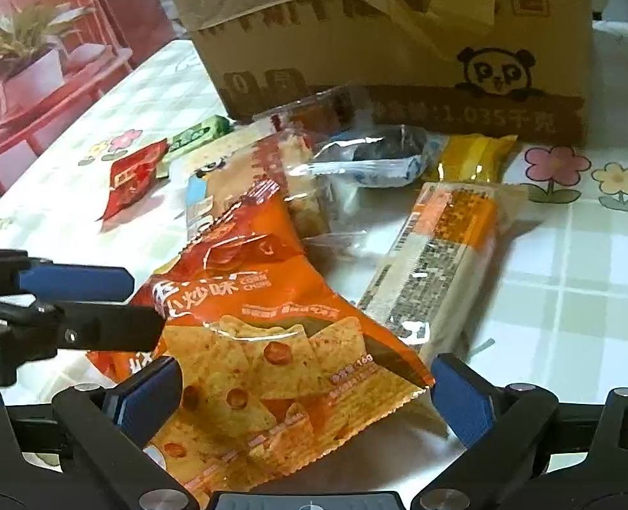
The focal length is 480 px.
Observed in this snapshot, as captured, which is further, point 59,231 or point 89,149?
point 89,149

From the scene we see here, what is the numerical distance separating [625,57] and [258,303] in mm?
390

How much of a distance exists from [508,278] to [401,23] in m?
0.166

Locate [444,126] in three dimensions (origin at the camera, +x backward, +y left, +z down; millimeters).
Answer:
(-315, -90, -89)

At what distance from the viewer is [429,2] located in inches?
9.73

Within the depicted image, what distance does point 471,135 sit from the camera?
0.302m

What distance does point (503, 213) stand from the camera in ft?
0.765

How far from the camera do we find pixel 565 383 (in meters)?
0.179

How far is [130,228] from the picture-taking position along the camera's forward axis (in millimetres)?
364

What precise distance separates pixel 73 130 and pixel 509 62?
0.570 m

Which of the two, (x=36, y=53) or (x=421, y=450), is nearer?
(x=421, y=450)

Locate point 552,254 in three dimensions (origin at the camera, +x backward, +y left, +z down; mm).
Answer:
(-226, -122, 0)

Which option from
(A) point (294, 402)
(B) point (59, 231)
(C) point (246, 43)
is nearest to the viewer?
(A) point (294, 402)

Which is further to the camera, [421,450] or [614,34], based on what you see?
[614,34]

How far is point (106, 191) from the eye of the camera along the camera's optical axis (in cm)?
42.5

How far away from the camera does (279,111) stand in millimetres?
350

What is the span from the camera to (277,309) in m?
0.147

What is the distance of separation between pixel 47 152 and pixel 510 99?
577 mm

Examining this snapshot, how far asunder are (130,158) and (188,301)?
0.309 m

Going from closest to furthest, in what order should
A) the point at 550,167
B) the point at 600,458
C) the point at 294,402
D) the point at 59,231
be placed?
the point at 600,458, the point at 294,402, the point at 550,167, the point at 59,231

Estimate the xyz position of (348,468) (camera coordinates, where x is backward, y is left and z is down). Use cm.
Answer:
(-18.6, -1.4, 8.9)

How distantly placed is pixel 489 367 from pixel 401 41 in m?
0.203

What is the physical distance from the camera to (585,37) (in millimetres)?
217
